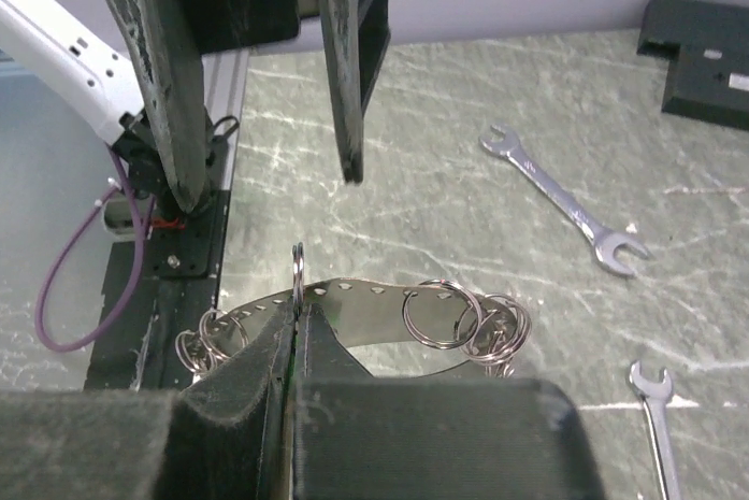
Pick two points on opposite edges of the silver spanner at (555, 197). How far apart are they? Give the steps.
Real size ≈ 19.3 cm
Edge pixels: (485, 136), (616, 250)
Size in pixels = sqrt((616 - 485)^2 + (250 - 136)^2) = 174 px
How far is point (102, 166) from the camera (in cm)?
58.8
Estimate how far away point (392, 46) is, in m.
0.662
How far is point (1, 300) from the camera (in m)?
0.504
